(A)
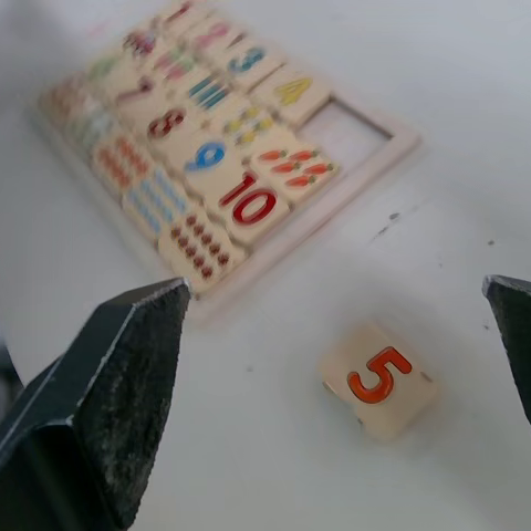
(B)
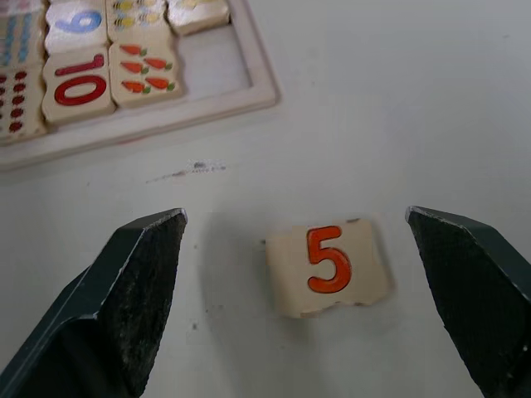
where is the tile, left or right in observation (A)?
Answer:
right
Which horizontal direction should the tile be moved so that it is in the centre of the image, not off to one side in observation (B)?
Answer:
right
